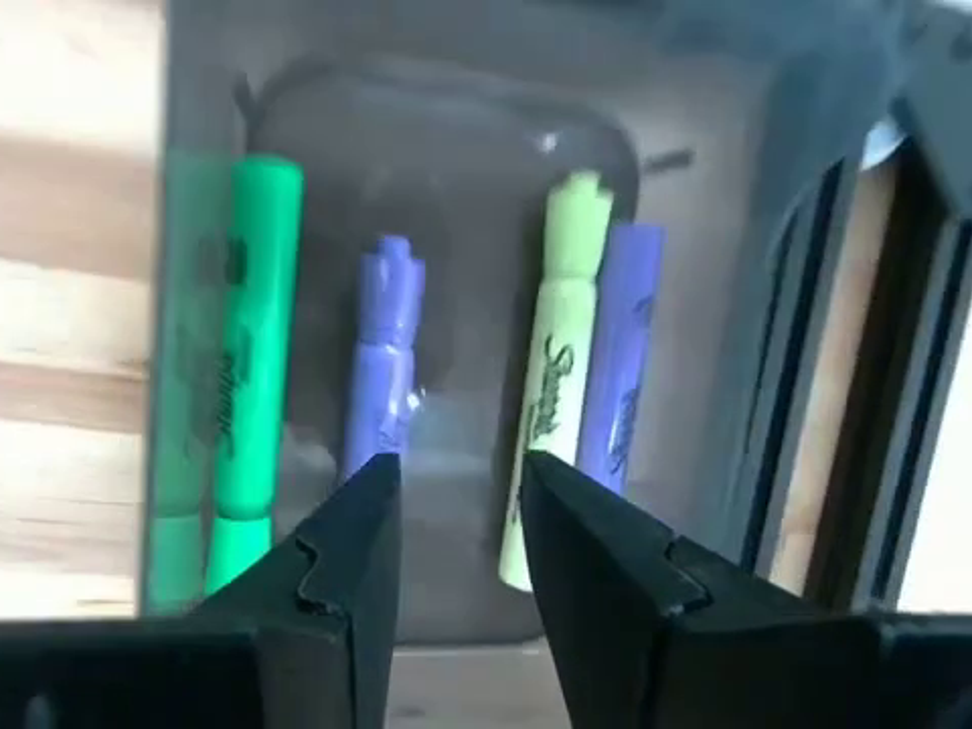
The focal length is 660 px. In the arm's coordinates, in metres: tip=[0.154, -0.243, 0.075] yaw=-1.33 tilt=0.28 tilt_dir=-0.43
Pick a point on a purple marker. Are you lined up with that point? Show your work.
Purple marker: at (383, 365)
Where the gripper would land: (395, 390)
Error right in the image ≈ -0.003 m
Error up in the image ≈ 0.008 m
Image right, in the arm's axes = (cos(yaw), sin(yaw)) = (cos(-1.33), sin(-1.33)) = (0.238, -0.971)
Image up, in the arm's axes = (-sin(yaw), cos(yaw)) = (0.971, 0.238)
Move = error right * image right + error up * image up = -0.003 * (0.238, -0.971) + 0.008 * (0.971, 0.238) = (0.007, 0.005) m
New position = tip + move = (0.154, -0.243) + (0.007, 0.005) = (0.161, -0.238) m
Distance to move = sqrt(0.007^2 + 0.005^2) = 0.009 m
Lined up (within 0.02 m)? 0.009 < 0.02, so yes
